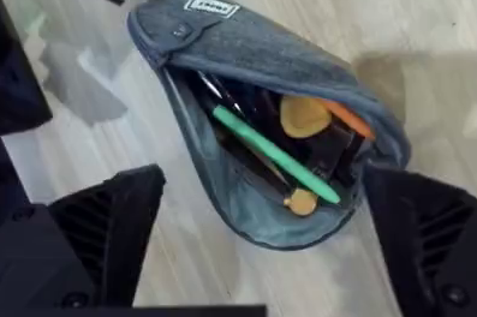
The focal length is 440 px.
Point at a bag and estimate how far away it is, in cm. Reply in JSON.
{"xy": [261, 115], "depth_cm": 33.8}
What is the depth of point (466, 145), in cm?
33.4
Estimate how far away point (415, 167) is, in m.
0.348
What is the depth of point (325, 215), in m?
0.319
